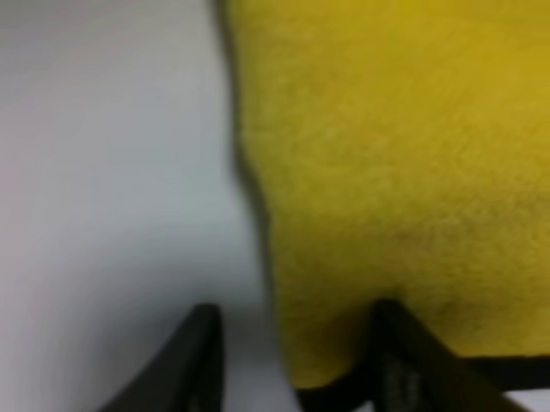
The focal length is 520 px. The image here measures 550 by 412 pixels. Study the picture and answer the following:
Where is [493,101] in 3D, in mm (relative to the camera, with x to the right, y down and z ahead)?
(43, -21, 105)

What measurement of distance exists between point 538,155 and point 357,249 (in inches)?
1.63

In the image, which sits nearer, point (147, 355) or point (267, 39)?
point (267, 39)

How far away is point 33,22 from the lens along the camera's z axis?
3.87 inches

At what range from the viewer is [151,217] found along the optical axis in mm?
113

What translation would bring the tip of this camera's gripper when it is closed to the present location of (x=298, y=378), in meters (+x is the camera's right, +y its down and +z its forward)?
(0.003, 0.010, 0.001)

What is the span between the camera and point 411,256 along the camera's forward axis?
0.111m

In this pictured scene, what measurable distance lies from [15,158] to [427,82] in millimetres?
84

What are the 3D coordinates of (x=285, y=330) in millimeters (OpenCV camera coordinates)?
(2, 28, 117)

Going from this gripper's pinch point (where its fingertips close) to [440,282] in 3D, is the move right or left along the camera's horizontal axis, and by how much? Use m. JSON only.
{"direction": "right", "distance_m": 0.033}

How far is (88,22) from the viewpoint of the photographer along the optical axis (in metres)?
0.099

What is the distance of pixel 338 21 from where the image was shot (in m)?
0.102

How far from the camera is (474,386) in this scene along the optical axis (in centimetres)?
8.2

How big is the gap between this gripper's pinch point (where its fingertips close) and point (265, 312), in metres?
0.008

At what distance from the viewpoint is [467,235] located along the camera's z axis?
0.110 meters

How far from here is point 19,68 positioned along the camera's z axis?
10.1 centimetres

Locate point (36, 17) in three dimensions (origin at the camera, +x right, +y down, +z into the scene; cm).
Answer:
(-4.5, -3.5, 9.8)

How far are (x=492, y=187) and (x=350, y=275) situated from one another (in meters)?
0.035

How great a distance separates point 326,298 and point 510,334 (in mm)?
41

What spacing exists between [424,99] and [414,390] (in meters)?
0.055

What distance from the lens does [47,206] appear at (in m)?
0.111
